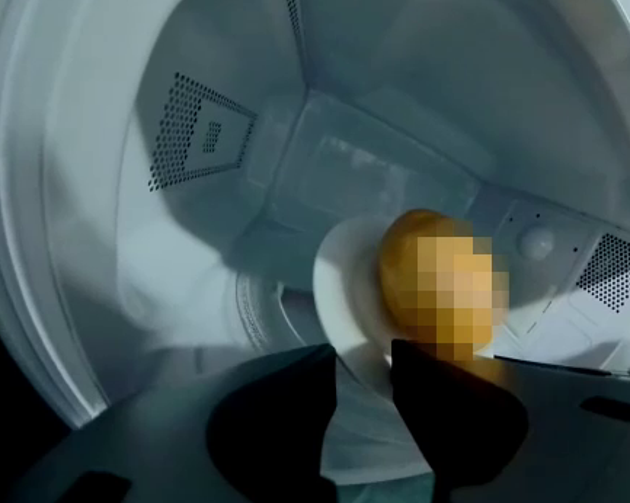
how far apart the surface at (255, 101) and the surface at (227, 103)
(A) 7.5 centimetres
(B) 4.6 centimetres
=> (B)
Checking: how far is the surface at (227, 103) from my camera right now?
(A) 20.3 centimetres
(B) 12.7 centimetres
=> (B)
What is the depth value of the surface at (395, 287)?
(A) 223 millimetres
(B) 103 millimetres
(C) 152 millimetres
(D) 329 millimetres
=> (B)
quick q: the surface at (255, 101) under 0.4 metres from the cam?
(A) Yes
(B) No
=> (A)
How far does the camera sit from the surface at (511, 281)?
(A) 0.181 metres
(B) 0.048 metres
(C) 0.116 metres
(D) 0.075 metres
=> (A)
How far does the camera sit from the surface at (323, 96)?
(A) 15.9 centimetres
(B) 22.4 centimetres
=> (B)
